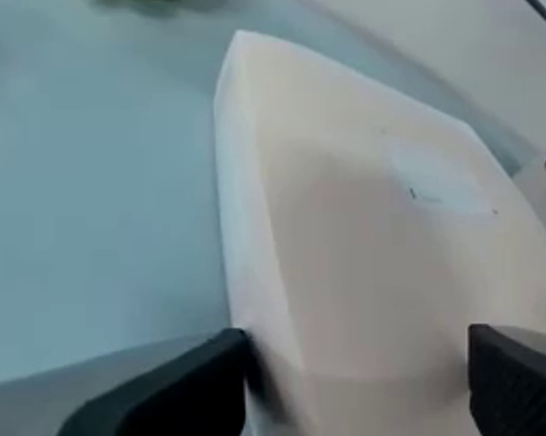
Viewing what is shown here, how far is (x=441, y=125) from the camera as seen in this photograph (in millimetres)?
164

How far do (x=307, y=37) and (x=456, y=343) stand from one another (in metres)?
0.398

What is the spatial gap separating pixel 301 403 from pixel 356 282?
0.131ft

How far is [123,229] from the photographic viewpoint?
0.482 ft

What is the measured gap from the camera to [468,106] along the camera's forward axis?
1.777ft

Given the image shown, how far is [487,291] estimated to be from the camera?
11.0 centimetres

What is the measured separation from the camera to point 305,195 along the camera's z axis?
0.109 metres

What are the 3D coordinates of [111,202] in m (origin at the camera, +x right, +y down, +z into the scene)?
(-0.078, -0.006, 0.151)

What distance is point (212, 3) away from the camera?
0.320 meters

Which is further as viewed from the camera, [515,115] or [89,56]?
[515,115]

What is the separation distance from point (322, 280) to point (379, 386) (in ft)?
0.119

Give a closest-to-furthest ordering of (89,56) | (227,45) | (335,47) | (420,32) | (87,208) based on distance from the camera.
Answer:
(87,208), (89,56), (227,45), (335,47), (420,32)

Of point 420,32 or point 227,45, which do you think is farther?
point 420,32

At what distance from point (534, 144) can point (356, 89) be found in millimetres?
799

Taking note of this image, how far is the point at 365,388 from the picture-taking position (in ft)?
0.275

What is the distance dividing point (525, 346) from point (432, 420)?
1.68 inches

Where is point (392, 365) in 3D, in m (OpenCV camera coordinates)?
(0.035, 0.047, 0.091)

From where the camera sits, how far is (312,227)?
4.13 inches

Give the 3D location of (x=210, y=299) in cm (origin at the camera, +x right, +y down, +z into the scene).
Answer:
(-2.8, 3.6, 14.4)

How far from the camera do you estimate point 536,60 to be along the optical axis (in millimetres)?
466

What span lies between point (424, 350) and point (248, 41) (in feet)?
0.484

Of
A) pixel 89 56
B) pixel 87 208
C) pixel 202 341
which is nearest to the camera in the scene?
pixel 202 341

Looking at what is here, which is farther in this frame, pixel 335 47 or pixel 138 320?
pixel 335 47
